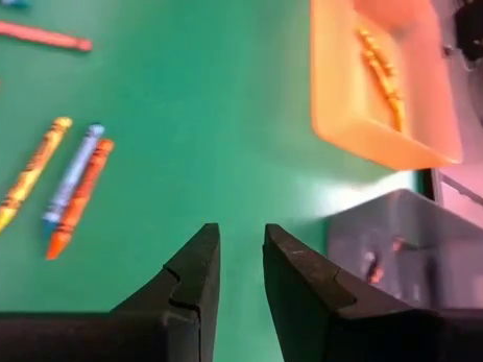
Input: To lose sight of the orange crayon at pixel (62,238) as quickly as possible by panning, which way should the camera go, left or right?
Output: right
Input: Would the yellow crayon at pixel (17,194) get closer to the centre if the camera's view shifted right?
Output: no
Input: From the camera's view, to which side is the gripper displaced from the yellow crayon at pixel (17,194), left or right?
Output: right
